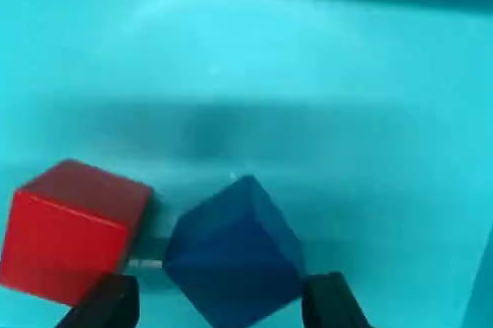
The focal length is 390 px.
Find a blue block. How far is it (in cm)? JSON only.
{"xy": [235, 258], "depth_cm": 16.7}
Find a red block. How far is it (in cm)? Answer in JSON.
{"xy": [75, 216], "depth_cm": 16.0}
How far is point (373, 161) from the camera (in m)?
0.206
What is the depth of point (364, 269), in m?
0.225
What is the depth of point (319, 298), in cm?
12.1
